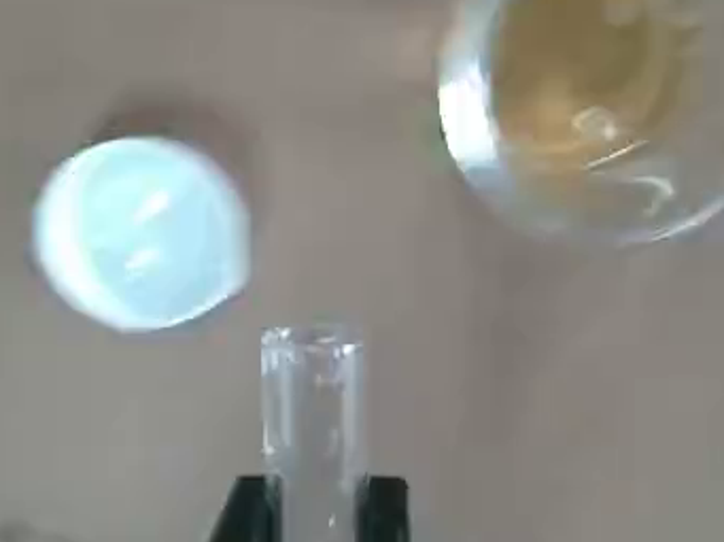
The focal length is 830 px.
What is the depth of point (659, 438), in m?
0.330
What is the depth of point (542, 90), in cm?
26.7
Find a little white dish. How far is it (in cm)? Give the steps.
Location: (141, 232)
Edge pixels: (141, 137), (141, 330)
Span in the image = 330 − 137 = 193 px
True span ≈ 6.8 cm
Depth = focal length × true span ÷ span in the image = 830 × 6.8 ÷ 193 = 29.2 cm
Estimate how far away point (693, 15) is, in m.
0.235
